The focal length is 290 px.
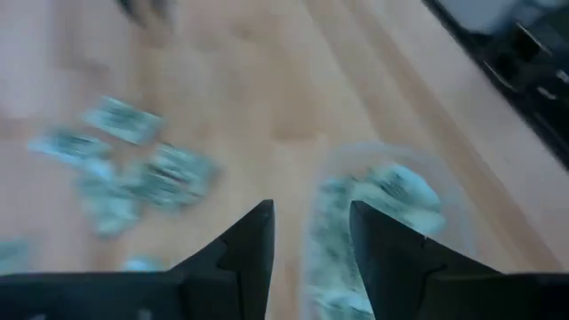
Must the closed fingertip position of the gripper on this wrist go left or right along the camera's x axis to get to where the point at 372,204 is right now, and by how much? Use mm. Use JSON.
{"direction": "right", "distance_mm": 40}

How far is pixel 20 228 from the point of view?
20.5 cm

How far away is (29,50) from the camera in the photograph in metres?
0.280

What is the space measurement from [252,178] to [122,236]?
0.336 feet

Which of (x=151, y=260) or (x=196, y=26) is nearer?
(x=151, y=260)

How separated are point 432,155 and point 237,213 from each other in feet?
0.564

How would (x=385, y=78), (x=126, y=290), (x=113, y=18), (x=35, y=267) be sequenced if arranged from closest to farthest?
(x=126, y=290) → (x=35, y=267) → (x=385, y=78) → (x=113, y=18)

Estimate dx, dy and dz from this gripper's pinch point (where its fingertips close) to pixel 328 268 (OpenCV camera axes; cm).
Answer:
(1.4, 4.2, 5.7)

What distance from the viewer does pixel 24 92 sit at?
25.8 centimetres

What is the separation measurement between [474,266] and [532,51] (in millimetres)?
280

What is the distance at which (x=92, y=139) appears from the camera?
0.233 meters

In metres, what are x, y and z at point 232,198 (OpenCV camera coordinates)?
(-0.042, 0.028, 0.223)

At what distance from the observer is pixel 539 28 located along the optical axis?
243 mm

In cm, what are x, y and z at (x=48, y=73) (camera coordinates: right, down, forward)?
(-22.5, -8.4, 26.9)

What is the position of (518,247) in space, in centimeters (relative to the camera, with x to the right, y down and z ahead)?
(17.5, 6.4, 21.5)

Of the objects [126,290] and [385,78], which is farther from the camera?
[385,78]

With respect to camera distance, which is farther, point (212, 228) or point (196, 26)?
point (196, 26)

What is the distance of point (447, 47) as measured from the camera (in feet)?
1.014

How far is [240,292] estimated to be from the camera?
59 millimetres

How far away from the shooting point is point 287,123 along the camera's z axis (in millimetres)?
256

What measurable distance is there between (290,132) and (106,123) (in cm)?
15.7

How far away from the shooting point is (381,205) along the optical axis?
169mm

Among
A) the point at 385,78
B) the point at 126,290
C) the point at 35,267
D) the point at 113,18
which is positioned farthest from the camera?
the point at 113,18

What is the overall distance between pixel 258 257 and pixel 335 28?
301 mm

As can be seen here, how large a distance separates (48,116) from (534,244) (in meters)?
0.410

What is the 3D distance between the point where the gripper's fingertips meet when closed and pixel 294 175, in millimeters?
125

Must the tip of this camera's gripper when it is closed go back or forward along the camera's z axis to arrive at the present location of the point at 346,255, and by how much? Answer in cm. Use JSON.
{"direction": "forward", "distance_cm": 5.7}
